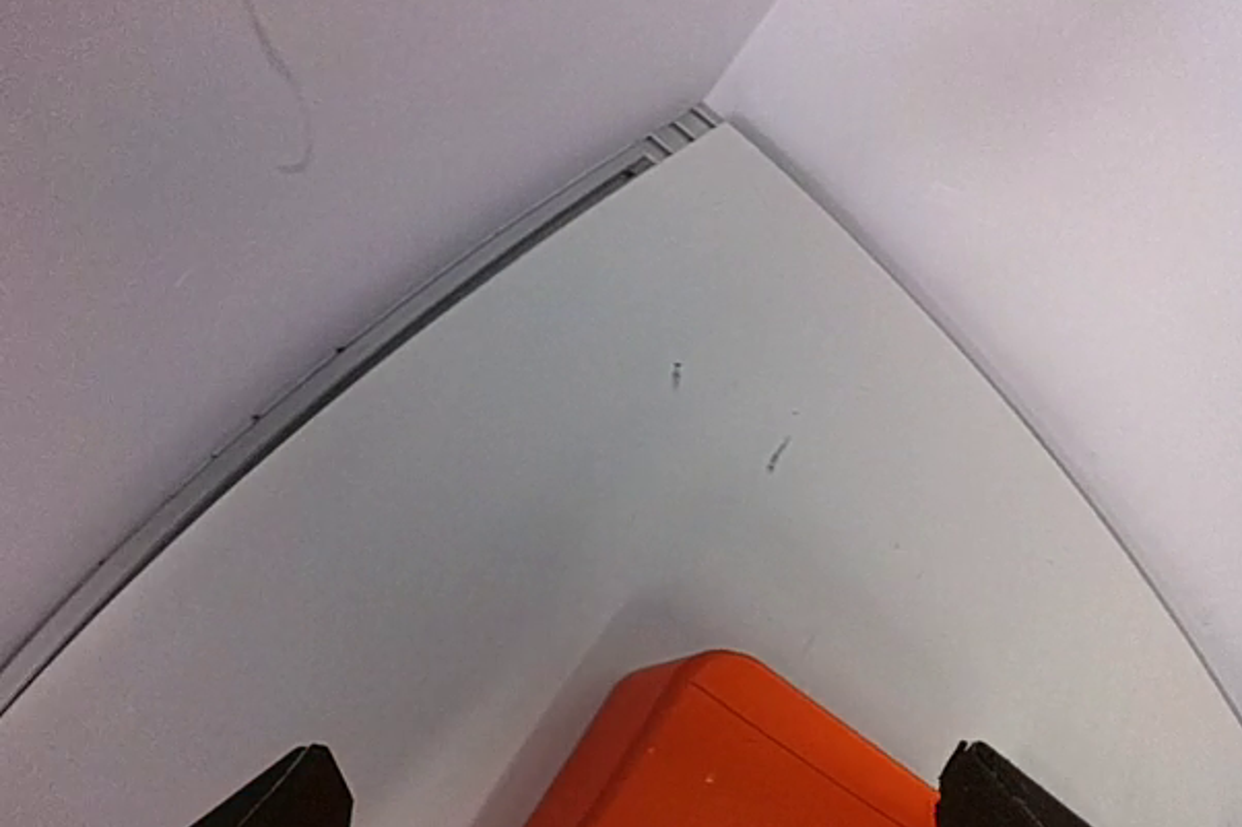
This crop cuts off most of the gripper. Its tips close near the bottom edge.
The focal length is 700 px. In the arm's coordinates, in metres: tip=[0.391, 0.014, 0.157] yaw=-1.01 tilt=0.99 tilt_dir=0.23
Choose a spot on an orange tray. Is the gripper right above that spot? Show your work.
Orange tray: pixel (716, 811)
Spot straight below the gripper: (438, 774)
Error right in the image ≈ 0.109 m
Error up in the image ≈ -0.011 m
Image right, in the arm's axes = (cos(yaw), sin(yaw)) = (cos(-1.01), sin(-1.01)) = (0.532, -0.847)
Image up, in the arm's axes = (-sin(yaw), cos(yaw)) = (0.847, 0.532)
Move = error right × image right + error up × image up = 0.109 × (0.532, -0.847) + (-0.011) × (0.847, 0.532) = (0.049, -0.098) m
Goal = tip + move = (0.391, 0.014) + (0.049, -0.098) = (0.440, -0.084) m
Length of the move = √(0.049² + (-0.098)²) = 0.110 m
Lined up (within 0.02 m)? 0.110 ≥ 0.02, so no
